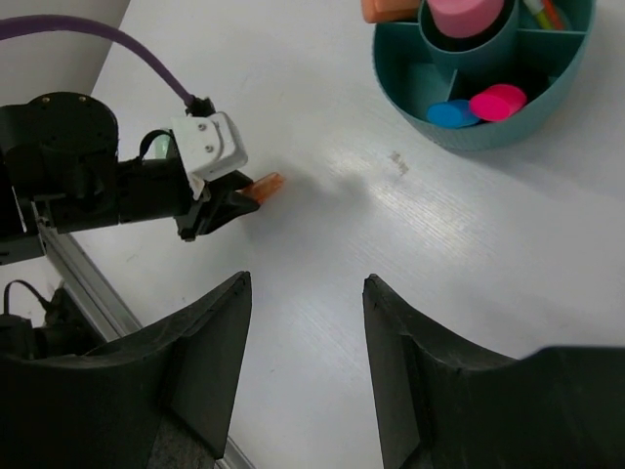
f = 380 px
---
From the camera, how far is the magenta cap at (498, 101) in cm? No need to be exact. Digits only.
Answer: 24
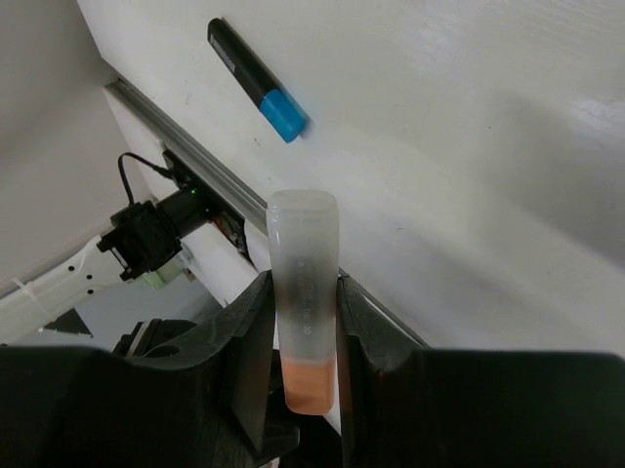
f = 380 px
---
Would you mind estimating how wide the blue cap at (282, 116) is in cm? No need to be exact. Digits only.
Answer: 2
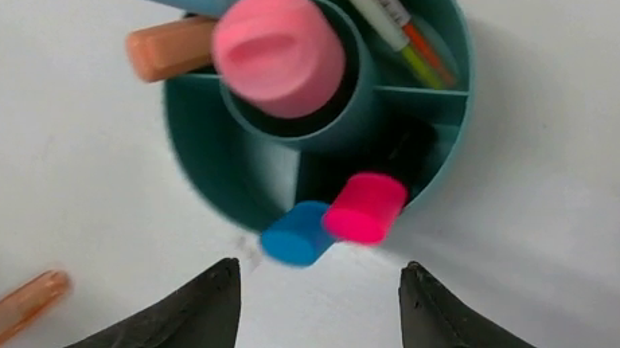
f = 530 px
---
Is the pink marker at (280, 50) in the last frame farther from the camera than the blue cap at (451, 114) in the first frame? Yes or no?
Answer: no
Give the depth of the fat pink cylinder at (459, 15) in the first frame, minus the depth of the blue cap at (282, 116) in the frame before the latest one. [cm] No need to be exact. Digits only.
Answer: -5
